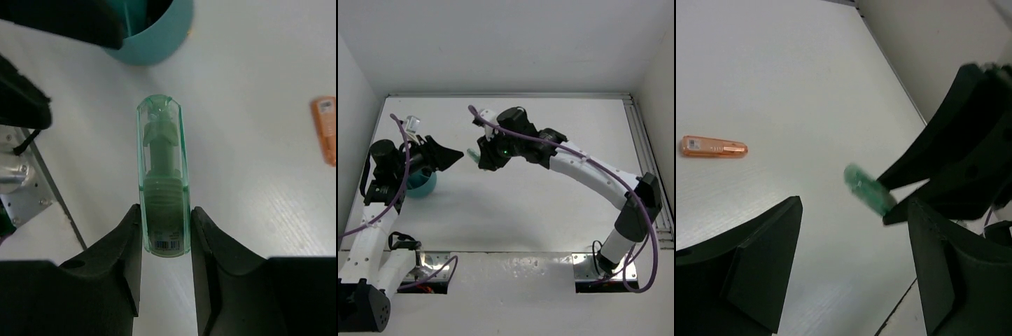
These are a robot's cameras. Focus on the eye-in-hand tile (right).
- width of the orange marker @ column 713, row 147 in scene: 26 mm.
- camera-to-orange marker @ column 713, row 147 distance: 374 mm.
